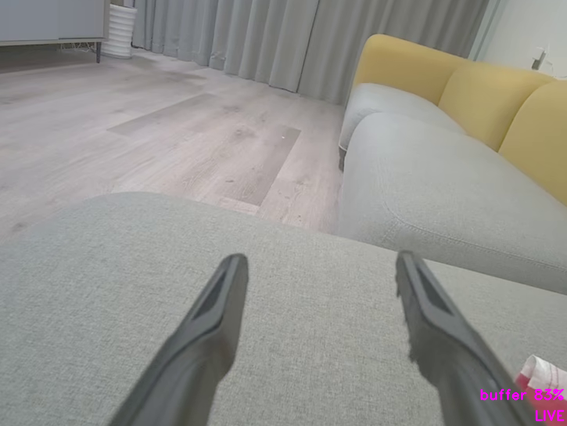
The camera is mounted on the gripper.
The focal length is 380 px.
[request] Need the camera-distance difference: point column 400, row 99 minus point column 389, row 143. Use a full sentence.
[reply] The distance from the camera to point column 400, row 99 exceeds that to point column 389, row 143 by 1.08 meters.
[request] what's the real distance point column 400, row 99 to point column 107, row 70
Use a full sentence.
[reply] Between point column 400, row 99 and point column 107, row 70, the distance is 1.93 meters.
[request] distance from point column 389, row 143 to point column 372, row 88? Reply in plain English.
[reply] Straight-line distance, point column 389, row 143 to point column 372, row 88: 1.41 meters.
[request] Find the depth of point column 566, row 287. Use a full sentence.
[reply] From the viewpoint of this photo, point column 566, row 287 is 0.62 meters away.
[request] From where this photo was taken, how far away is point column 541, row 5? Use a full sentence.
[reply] In camera coordinates, point column 541, row 5 has a depth of 2.19 meters.
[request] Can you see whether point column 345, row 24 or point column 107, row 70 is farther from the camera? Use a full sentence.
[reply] Given point column 345, row 24 and point column 107, row 70, the farther one from the lens is point column 345, row 24.
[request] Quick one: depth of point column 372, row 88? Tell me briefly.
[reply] The depth at point column 372, row 88 is 2.35 meters.
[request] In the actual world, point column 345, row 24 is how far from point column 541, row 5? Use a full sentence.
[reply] Measured in 3D, the distance from point column 345, row 24 to point column 541, row 5 is 1.68 meters.
